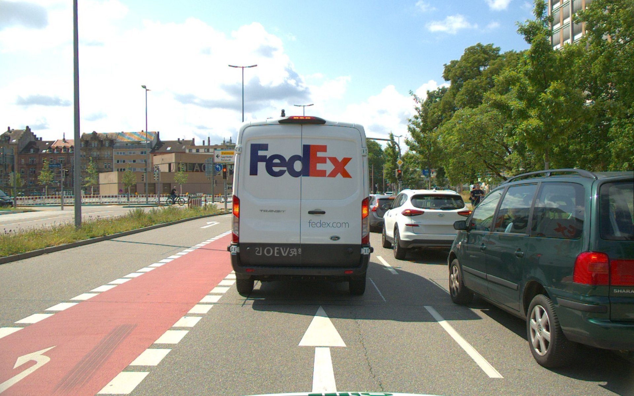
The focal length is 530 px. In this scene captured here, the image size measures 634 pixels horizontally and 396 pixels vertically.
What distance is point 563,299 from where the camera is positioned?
176 inches

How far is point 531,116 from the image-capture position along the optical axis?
12808mm

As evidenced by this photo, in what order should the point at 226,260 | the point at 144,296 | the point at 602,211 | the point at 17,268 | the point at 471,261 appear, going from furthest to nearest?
the point at 226,260
the point at 17,268
the point at 144,296
the point at 471,261
the point at 602,211

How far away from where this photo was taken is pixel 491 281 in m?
6.32

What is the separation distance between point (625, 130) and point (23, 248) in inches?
912

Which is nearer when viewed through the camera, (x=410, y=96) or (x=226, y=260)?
(x=226, y=260)

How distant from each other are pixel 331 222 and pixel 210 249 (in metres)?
7.82

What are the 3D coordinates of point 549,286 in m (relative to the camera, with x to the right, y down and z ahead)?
(2.08, 0.80, 4.87)

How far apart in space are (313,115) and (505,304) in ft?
11.1

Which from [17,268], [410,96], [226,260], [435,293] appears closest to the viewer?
[435,293]

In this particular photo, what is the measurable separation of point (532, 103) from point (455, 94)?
196ft

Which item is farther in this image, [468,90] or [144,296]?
[468,90]

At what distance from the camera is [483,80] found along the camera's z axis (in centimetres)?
6737

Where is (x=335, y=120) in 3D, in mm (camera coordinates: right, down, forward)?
(189, -981, 7431)

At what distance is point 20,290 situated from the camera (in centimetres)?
815

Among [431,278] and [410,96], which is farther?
[410,96]

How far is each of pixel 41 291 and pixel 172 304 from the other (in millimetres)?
2390

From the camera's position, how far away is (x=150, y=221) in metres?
22.7

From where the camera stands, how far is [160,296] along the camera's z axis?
26.1 feet

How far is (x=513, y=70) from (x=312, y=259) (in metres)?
7.53

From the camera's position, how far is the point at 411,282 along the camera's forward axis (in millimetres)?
9347

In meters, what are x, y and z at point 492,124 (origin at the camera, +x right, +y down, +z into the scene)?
(11.70, -4.58, 36.60)

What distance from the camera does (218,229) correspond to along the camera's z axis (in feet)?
71.5
